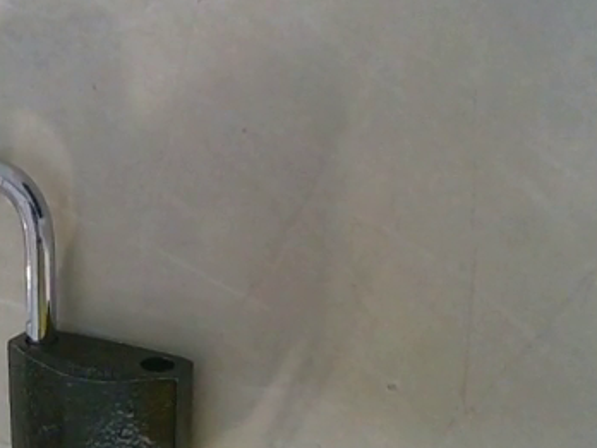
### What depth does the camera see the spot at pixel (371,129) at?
9.9 cm

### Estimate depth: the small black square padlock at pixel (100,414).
10.3 cm

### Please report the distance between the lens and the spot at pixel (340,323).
10.6 cm

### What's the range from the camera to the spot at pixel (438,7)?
9.4 cm

